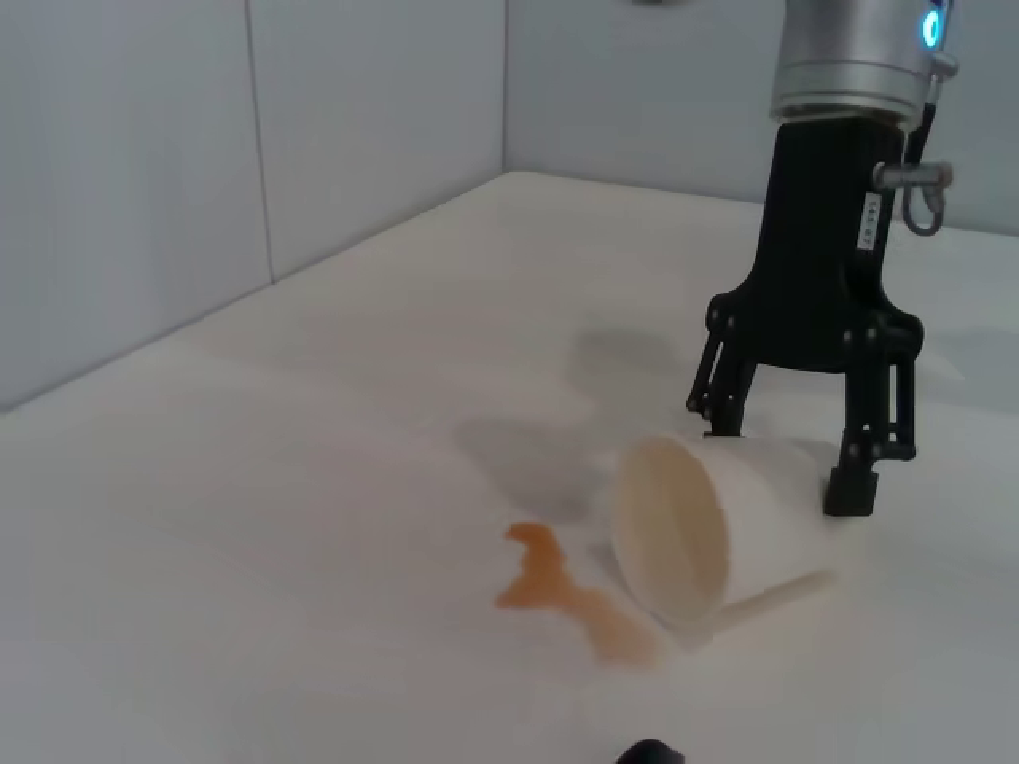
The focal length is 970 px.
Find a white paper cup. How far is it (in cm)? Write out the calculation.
Location: (720, 524)
Edges: (614, 551), (821, 476)
Span in the image = √((821 − 614)² + (551 − 476)²) = 220 px
Physical span ≈ 8.8 cm
Distance from the camera = focal length × physical span ÷ span in the image = 970 × 8.8 ÷ 220 = 38.8 cm
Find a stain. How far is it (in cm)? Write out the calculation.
Location: (543, 588)
Edges: (521, 566), (657, 639)
Span in the image = √((657 − 521)² + (639 − 566)²) = 154 px
Physical span ≈ 6.5 cm
Distance from the camera = focal length × physical span ÷ span in the image = 970 × 6.5 ÷ 154 = 40.9 cm
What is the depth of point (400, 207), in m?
0.804
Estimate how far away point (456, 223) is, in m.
0.817
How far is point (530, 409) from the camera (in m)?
0.528
